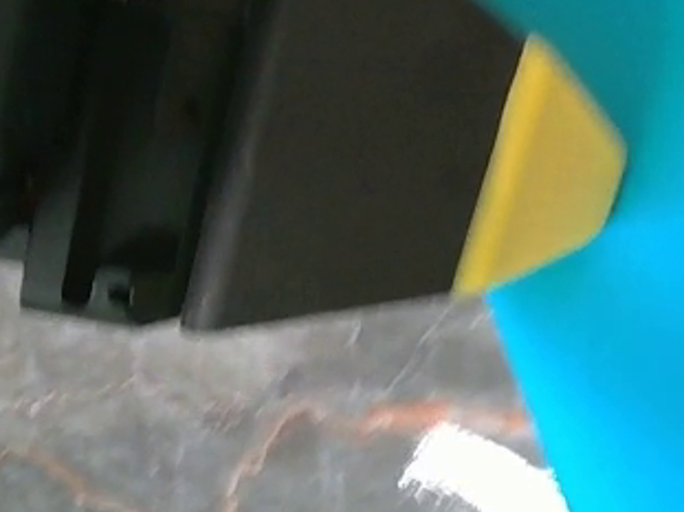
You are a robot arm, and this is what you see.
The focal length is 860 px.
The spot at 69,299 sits 114 millimeters from the camera.
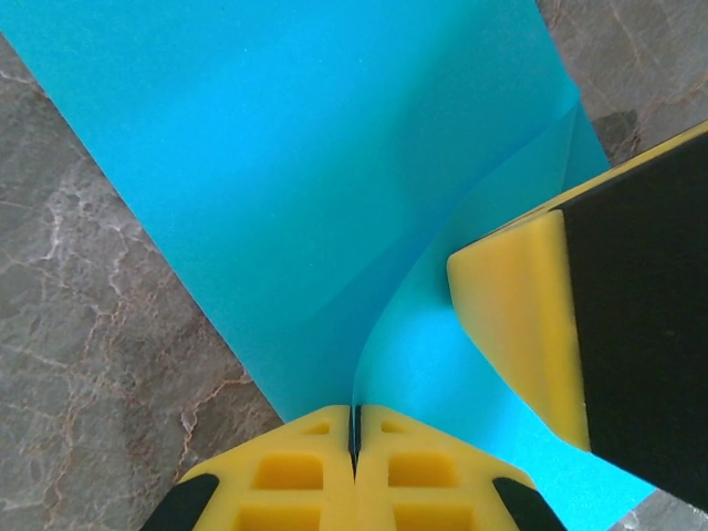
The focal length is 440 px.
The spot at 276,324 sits 89 millimeters from the camera.
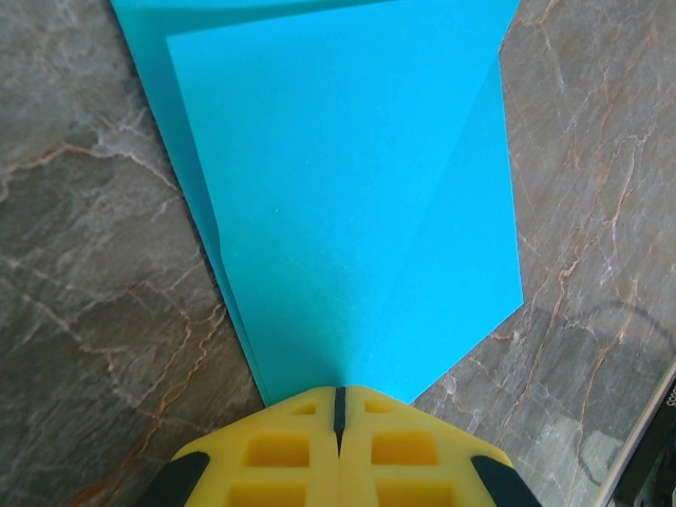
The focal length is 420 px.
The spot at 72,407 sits 63 millimeters from the camera.
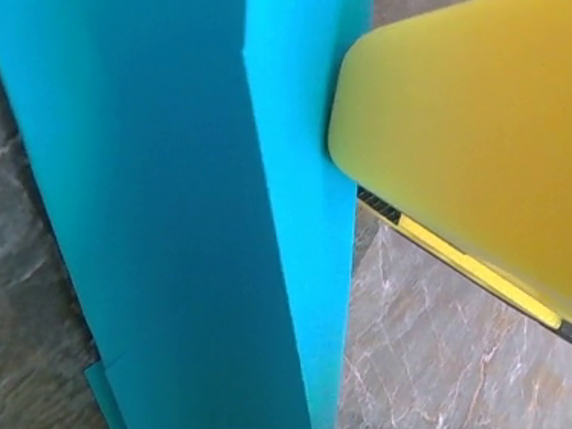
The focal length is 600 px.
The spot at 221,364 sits 76 millimeters from the camera.
